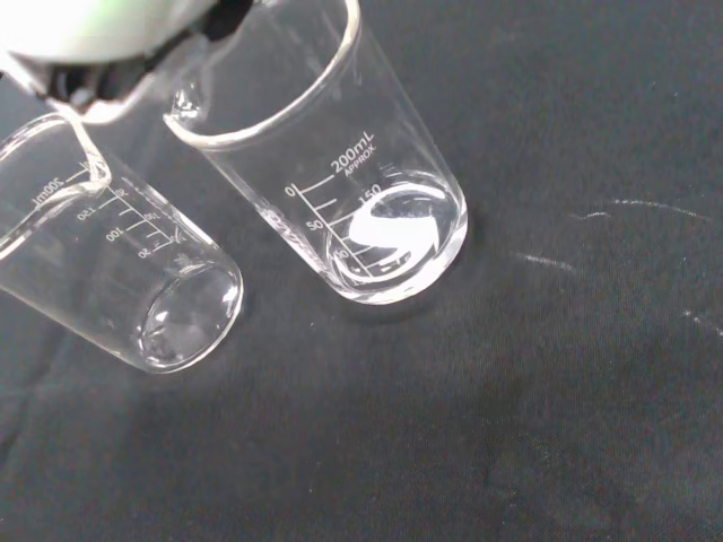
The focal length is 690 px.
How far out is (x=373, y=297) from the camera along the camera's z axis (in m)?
0.256

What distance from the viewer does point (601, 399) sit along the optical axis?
0.199 m

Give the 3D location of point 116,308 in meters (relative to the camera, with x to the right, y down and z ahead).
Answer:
(-0.102, 0.015, 0.285)

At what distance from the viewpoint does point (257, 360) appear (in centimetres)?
27.4

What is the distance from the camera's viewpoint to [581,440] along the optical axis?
7.70 inches

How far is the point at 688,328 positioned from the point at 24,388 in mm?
297

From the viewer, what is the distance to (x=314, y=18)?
224 millimetres

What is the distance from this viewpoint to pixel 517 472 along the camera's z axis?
199 mm

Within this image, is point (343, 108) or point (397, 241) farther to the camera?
point (397, 241)

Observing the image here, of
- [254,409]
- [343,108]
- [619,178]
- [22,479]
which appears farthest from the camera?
[22,479]

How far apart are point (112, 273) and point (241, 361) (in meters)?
0.062

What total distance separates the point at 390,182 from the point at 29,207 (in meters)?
0.155

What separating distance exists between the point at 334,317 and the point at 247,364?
4.1 centimetres

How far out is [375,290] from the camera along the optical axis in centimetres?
25.3

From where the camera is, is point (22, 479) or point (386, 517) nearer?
point (386, 517)

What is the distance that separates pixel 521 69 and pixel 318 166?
129 millimetres

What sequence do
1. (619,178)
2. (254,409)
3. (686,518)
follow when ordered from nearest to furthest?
1. (686,518)
2. (619,178)
3. (254,409)

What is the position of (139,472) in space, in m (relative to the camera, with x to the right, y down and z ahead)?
(-0.088, 0.078, 0.272)

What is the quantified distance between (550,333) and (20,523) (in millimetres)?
230

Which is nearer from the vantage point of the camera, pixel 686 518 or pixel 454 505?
pixel 686 518

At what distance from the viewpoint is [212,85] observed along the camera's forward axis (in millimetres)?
237

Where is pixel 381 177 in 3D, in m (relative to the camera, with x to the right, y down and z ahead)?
(0.005, -0.030, 0.218)

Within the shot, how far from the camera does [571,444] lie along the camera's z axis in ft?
0.645
